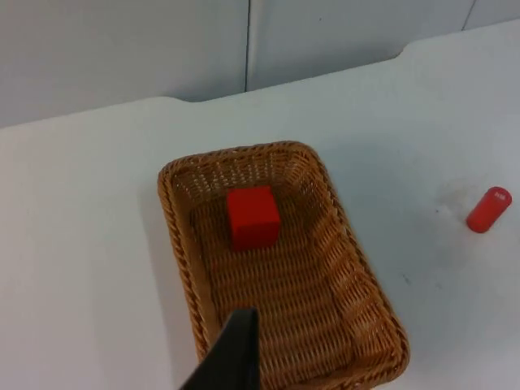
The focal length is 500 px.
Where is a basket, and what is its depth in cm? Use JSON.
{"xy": [370, 301], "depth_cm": 49.3}
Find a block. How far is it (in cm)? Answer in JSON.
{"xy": [253, 216], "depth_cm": 52.0}
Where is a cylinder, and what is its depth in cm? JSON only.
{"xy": [487, 210], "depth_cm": 58.3}
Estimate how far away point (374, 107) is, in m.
0.738
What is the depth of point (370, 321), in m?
0.490
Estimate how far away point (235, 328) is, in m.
0.135
